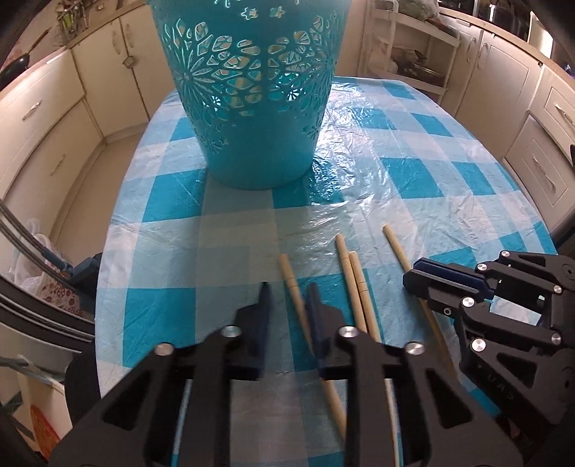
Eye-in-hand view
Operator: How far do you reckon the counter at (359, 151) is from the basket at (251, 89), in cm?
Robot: around 14.3 cm
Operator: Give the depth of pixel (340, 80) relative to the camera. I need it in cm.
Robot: around 31.0 cm
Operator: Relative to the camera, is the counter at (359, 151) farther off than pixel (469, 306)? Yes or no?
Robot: yes
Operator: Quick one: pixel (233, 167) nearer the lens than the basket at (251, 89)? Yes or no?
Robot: no
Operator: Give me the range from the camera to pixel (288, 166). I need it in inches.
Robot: around 6.3 in
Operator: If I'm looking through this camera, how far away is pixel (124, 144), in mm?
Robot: around 950 mm
